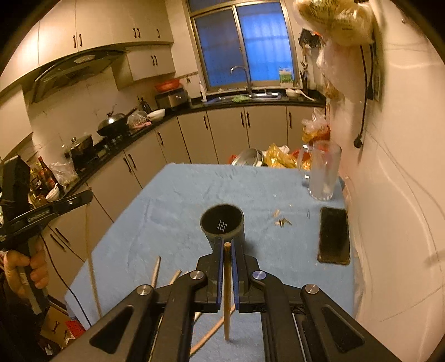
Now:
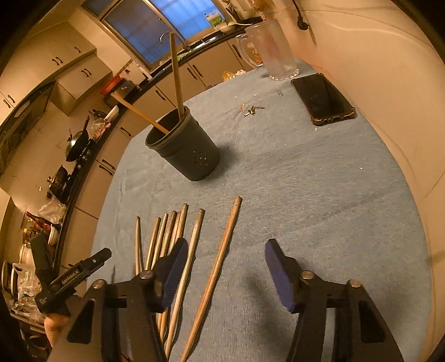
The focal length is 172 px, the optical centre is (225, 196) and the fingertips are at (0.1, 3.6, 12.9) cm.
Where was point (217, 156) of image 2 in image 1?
[241, 249]
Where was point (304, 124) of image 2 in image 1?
[311, 256]
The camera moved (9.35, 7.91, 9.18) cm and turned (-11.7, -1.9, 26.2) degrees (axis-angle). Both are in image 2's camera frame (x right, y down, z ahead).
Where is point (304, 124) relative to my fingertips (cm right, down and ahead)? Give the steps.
Same point in image 1: (311, 256)
Lens distortion: too large to triangulate
Depth ≈ 22.7 cm
Right of the camera ≈ 12.2 cm
Down from the camera ≈ -11.2 cm
From the fingertips = (right, down, depth) − fingertips = (12.2, -11.2, 22.7) − (0.1, 3.6, 12.9) = (12.1, -14.8, 9.8) cm
Between the fingers? no
